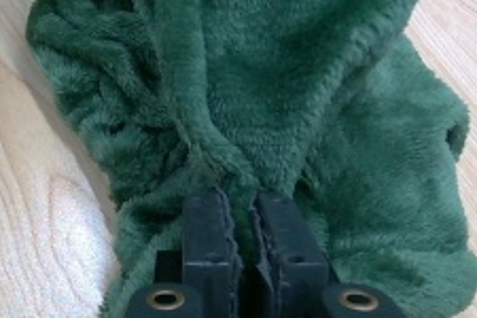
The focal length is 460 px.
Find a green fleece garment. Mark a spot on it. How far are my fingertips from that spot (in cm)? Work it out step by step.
Where the fingertips would meet: at (232, 223), depth: about 11.2 cm
Green fleece garment: at (242, 79), depth: about 10.9 cm
Ahead = object depth - fingertip depth = 10.9 - 11.2 = -0.3 cm
Right of the fingertips: about 0.2 cm
Down from the fingertips: about -3.4 cm
Straight-line distance = sqrt(ahead^2 + right^2 + down^2) = sqrt((-0.3)^2 + 0.2^2 + (-3.4)^2) = 3.4 cm
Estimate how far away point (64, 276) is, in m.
0.143
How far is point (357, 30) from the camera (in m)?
0.098
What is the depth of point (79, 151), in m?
0.166
